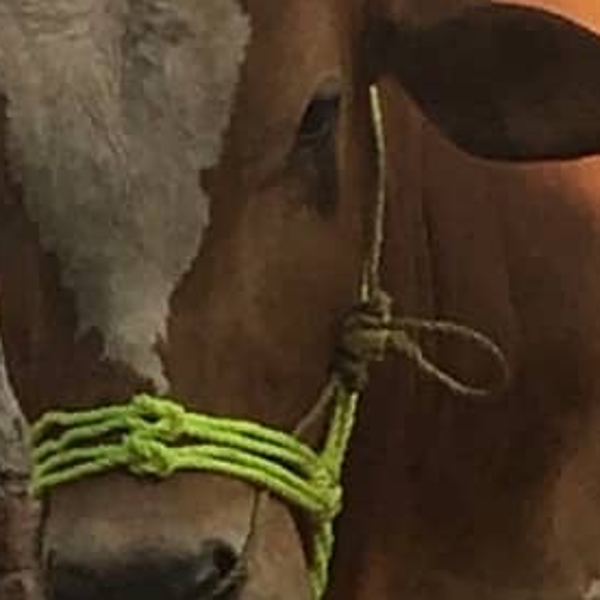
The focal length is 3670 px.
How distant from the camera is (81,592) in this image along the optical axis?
2433 millimetres

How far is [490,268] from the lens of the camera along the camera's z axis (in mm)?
2905

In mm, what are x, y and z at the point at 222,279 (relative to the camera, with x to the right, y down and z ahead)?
(-53, -14, 2527)

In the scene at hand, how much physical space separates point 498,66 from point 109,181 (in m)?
0.34

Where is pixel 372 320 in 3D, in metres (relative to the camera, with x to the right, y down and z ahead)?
(0.05, 0.02, 2.69)

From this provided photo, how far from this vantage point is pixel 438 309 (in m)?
2.90

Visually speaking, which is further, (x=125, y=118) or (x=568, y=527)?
(x=568, y=527)

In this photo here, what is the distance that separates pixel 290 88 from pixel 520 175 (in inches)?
16.9

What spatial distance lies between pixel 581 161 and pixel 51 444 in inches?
24.8

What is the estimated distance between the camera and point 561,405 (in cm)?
292

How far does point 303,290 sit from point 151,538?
0.81 feet

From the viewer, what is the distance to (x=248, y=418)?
8.38ft

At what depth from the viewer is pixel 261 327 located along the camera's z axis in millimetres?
2565

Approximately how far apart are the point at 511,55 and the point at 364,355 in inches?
9.6

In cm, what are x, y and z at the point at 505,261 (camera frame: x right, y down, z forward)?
(16, -3, 291)

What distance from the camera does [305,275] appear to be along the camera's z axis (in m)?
2.60

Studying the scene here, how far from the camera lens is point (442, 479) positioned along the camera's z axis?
2932mm

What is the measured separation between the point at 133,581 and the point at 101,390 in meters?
0.15

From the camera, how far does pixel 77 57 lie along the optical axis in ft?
8.24

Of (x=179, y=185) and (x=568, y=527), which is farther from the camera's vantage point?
(x=568, y=527)
